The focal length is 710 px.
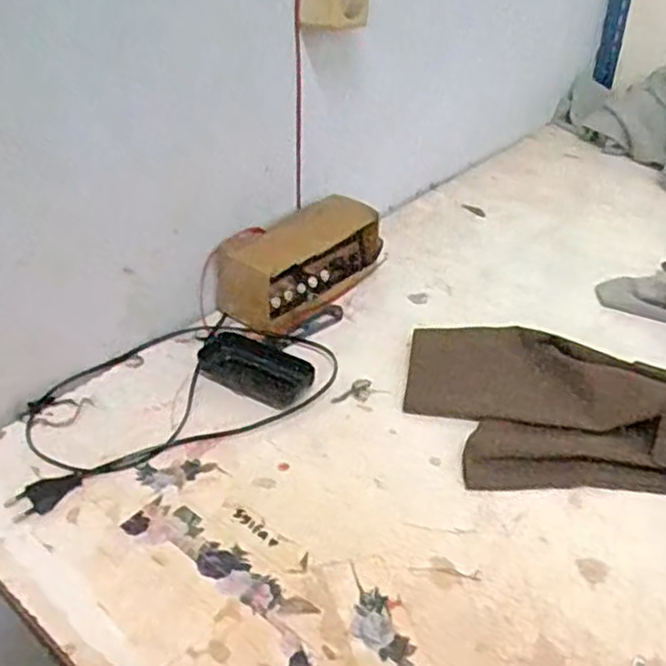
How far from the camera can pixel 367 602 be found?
0.483 m

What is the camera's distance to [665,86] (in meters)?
1.039

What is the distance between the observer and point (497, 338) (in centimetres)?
67.3

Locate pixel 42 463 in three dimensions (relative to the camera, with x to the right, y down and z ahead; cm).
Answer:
(-22.9, 10.3, 56.2)

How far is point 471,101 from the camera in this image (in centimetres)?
95.7

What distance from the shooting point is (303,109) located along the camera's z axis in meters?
0.723

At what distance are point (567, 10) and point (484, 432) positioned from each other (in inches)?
29.76

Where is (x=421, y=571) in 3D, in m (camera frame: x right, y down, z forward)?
(0.062, 0.168, 0.504)

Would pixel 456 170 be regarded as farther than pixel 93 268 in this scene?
Yes

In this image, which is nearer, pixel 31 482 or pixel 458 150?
pixel 31 482

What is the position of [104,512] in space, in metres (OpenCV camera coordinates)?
(-0.172, 0.135, 0.536)

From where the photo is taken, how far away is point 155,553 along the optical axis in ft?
1.688

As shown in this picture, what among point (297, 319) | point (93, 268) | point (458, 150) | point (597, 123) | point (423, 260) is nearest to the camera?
point (93, 268)

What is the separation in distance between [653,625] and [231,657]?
0.277m

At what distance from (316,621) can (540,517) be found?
7.48 inches

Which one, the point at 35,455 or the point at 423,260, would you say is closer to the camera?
the point at 35,455

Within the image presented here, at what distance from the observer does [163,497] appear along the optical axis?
54.9 cm

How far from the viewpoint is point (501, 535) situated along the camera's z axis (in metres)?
0.526

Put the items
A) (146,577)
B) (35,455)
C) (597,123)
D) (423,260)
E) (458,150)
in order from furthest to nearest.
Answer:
(597,123), (458,150), (423,260), (35,455), (146,577)

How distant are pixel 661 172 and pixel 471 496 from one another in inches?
26.47

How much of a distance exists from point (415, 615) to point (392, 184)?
559mm

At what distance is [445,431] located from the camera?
0.606 meters

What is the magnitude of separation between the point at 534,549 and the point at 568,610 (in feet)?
0.167
